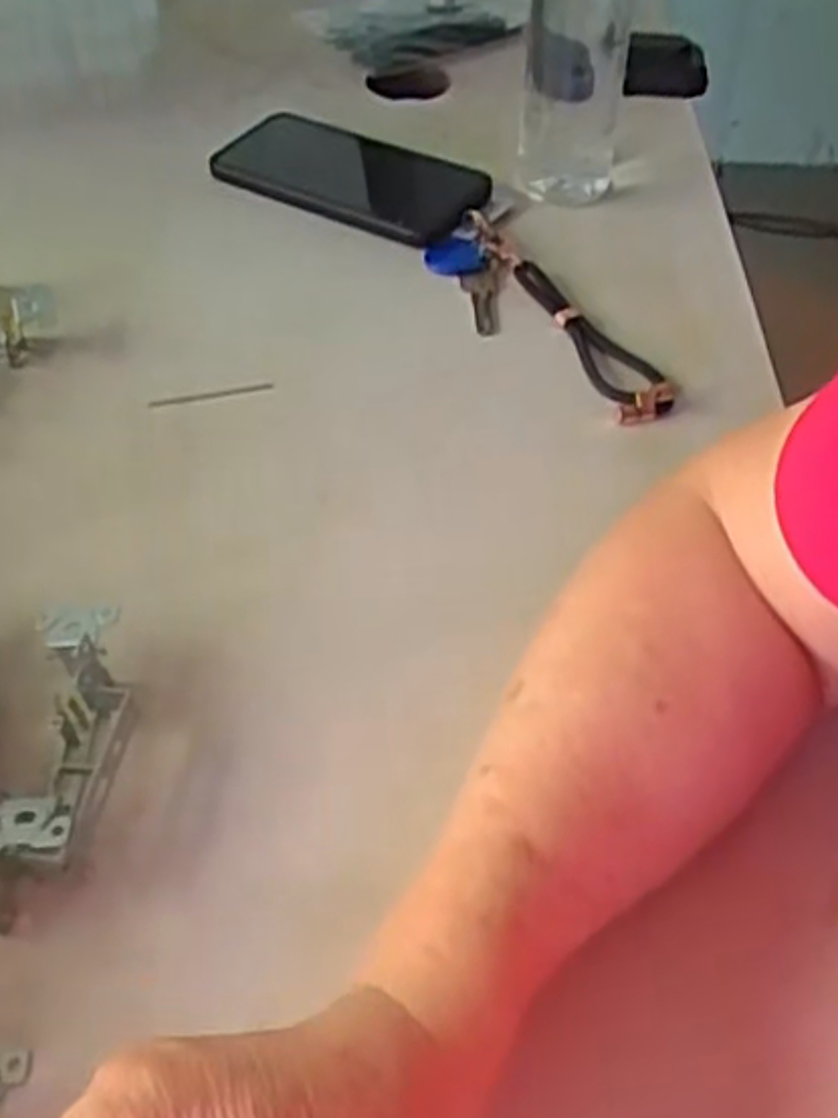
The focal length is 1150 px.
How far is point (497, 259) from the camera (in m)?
0.611
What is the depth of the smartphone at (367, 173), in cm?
70.4
